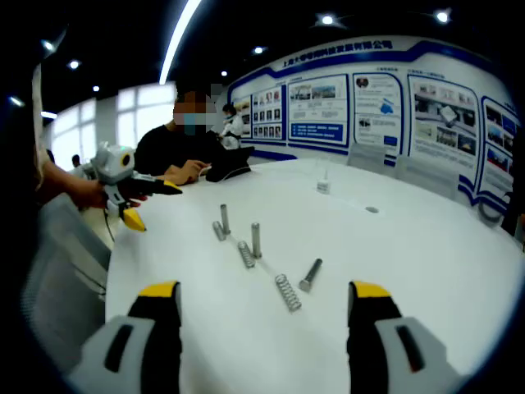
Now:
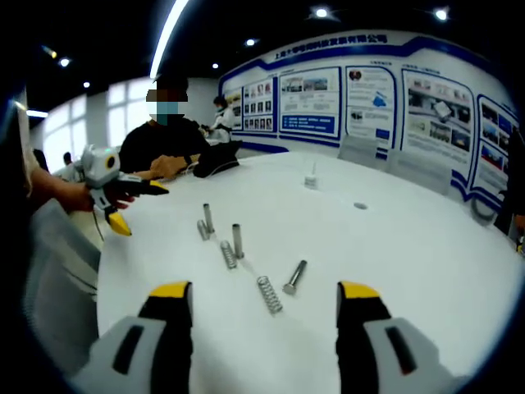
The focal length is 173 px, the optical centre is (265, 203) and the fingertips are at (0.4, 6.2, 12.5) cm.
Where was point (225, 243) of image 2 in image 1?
[243, 243]
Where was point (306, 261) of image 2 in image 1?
[321, 260]
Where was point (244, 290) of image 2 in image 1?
[263, 288]
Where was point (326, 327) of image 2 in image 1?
[337, 326]
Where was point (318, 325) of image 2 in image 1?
[329, 324]
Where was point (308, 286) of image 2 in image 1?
[321, 284]
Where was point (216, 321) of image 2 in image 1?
[232, 319]
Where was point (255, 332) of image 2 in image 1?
[273, 330]
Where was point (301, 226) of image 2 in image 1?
[315, 228]
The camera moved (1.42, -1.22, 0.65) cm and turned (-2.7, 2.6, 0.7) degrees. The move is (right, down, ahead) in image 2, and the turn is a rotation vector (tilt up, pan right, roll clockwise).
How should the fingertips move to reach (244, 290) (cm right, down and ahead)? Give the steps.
In image 1: (263, 288)
Lens distortion: too large to triangulate
Estimated depth: about 20.1 cm
Right of the camera: about -2.6 cm
Down from the camera: about 11.2 cm
From the fingertips = (right, down, depth) - fingertips = (-2.6, 11.2, 20.1) - (0.4, 6.2, 12.5) = (-3.0, 5.0, 7.6) cm
Is that point where the fingertips would close? no
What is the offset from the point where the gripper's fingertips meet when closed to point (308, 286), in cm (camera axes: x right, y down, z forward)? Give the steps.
In image 1: (321, 284)
Lens distortion: significant, but it mostly cancels in the depth
Without the rotation = (321, 284) rotated by (2.7, -2.6, -0.7) degrees = (312, 273)
Parallax in y = 273 - 286 = -13 px
Pixels from centre = 273 - 203 = 70 px
Depth = (focal length * move down - pixels from centre * move ahead) / parallax = (173 * (-1.22) - 70 * 0.65) / (-13) = (-211.06 - 45.5) / (-13) = -256.56 / (-13) = 19.7 cm
Right of the camera: about 5.4 cm
Down from the camera: about 10.5 cm
From the fingertips = (right, down, depth) - fingertips = (5.4, 10.5, 19.7) - (0.4, 6.2, 12.5) = (5.0, 4.3, 7.2) cm
Is that point where the fingertips would close? no
